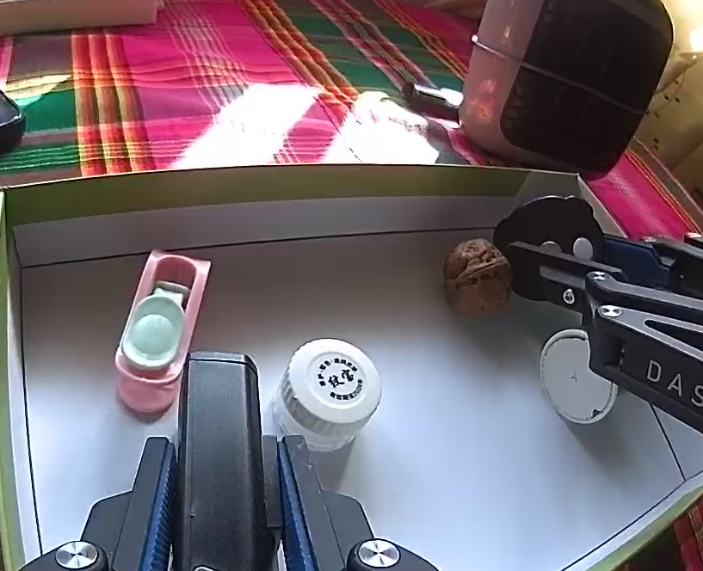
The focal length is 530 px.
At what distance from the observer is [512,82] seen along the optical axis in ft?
0.84

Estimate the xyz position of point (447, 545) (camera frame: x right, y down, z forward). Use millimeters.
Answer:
(31, 74, 140)

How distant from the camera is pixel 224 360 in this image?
125 millimetres

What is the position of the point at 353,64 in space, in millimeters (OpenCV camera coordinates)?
(7, -145, 329)

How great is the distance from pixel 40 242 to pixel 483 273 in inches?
5.87

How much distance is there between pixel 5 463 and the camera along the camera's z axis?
3.33 inches

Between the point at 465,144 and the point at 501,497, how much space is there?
20.3cm

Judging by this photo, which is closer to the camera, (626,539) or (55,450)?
(55,450)

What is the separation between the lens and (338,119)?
0.27 m

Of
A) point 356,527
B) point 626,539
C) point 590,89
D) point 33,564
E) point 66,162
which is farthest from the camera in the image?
point 590,89

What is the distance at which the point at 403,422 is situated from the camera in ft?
0.53

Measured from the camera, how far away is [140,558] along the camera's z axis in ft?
0.23

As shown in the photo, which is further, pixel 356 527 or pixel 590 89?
pixel 590 89

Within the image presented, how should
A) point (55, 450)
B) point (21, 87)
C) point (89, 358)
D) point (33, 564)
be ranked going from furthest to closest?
1. point (21, 87)
2. point (89, 358)
3. point (55, 450)
4. point (33, 564)

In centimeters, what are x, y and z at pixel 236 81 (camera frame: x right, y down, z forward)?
(-5.7, -11.0, 26.4)

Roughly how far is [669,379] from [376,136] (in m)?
0.19

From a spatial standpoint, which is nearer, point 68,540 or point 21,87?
point 68,540

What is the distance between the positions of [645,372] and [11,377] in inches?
6.46

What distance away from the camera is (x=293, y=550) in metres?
0.09

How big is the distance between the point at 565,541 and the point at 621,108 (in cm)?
23.2

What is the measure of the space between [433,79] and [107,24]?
22.0 centimetres

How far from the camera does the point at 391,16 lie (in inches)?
16.96

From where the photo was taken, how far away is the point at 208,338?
156 mm
